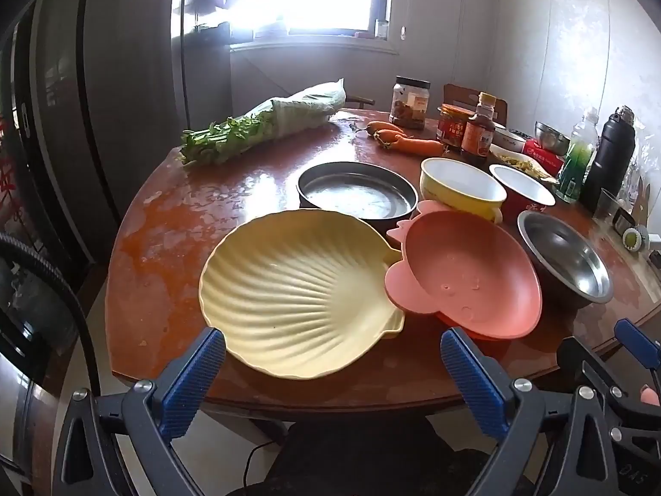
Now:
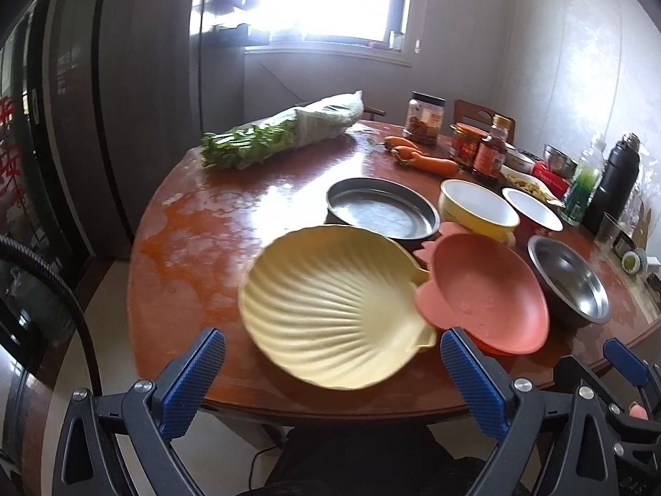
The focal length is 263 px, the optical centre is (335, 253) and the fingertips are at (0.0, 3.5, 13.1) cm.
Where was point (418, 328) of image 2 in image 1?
[389, 312]
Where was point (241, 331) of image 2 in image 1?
[201, 320]
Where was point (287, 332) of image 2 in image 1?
[248, 320]
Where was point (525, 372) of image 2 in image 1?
[520, 359]
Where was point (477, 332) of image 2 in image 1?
[460, 316]
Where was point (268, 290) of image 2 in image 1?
[230, 278]
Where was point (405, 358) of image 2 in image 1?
[370, 344]
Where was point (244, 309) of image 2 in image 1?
[202, 297]
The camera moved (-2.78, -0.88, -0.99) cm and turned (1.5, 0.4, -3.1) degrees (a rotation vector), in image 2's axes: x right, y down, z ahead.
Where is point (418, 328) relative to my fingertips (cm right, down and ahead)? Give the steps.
Match in image 1: (389, 312)
Lens distortion: too large to triangulate
Depth by eye: about 18.0 cm
Right of the camera: about 6.1 cm
Down from the camera: about 5.4 cm
Offset = (right, down, depth) - fingertips = (6.1, 5.4, 18.0) - (0.0, 3.5, 13.1) = (6.1, 1.9, 4.9) cm
Between the fingers? no
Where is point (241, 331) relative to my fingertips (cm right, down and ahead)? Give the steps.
Match in image 1: (201, 320)
Lens distortion: too large to triangulate
Depth by eye: about 17.8 cm
Right of the camera: about -6.8 cm
Down from the camera: about 5.7 cm
Offset = (right, down, depth) - fingertips = (-6.8, 5.7, 17.8) - (0.0, 3.5, 13.1) = (-6.8, 2.2, 4.7) cm
Between the fingers? no
